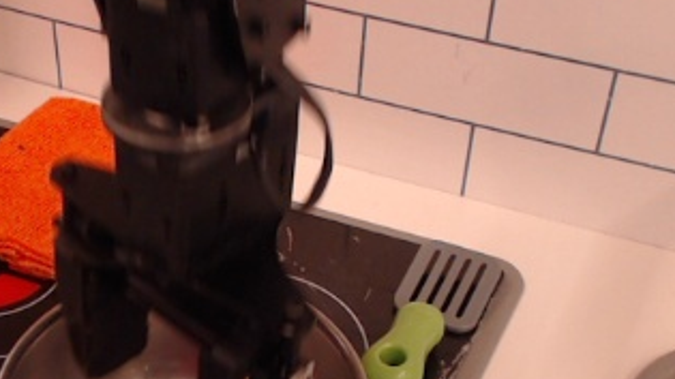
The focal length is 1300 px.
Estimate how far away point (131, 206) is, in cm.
36.0
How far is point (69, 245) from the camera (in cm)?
39.2
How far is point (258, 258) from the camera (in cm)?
36.5
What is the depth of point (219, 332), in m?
0.369
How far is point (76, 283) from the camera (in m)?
0.397
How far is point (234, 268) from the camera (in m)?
0.361
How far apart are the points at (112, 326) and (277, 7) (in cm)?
12.9
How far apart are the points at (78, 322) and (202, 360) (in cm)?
6.1
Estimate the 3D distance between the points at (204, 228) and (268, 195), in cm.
2.5
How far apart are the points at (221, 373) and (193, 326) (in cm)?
2.3
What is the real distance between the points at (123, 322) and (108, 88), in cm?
9.6
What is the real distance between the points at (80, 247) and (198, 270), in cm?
4.8
